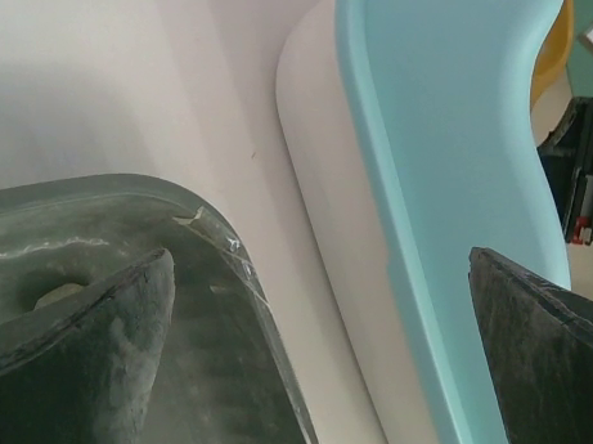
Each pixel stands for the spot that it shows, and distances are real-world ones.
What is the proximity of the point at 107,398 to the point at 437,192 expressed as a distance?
18.4 centimetres

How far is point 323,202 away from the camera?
1.020 feet

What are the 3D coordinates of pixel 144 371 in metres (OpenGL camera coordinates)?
(-0.038, -0.037, -0.128)

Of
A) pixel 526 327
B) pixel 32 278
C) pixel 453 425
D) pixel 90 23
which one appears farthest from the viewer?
pixel 453 425

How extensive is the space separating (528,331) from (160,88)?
231 mm

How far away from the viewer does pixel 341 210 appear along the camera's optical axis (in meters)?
0.29

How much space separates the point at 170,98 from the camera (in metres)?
0.28

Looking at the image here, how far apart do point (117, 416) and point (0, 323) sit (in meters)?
0.13

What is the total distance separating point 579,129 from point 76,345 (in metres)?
0.33

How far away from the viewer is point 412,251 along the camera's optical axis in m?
0.26

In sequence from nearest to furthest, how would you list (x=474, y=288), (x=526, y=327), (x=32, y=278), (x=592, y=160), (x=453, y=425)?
(x=526, y=327), (x=474, y=288), (x=32, y=278), (x=453, y=425), (x=592, y=160)

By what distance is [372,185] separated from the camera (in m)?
0.26

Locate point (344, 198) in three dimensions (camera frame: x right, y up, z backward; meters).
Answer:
(0.027, 0.013, -0.286)

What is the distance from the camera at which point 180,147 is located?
0.28 metres

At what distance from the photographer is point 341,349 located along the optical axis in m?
0.36

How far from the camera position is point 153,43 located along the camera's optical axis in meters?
0.27

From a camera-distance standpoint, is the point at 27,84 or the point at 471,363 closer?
the point at 27,84

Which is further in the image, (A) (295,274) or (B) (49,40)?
(A) (295,274)

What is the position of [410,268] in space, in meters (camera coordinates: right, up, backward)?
(0.060, -0.024, -0.261)

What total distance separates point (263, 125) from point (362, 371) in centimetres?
18.4

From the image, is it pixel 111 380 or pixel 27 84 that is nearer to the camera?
pixel 111 380

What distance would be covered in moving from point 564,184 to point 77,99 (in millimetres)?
303

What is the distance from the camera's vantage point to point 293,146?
1.039 ft
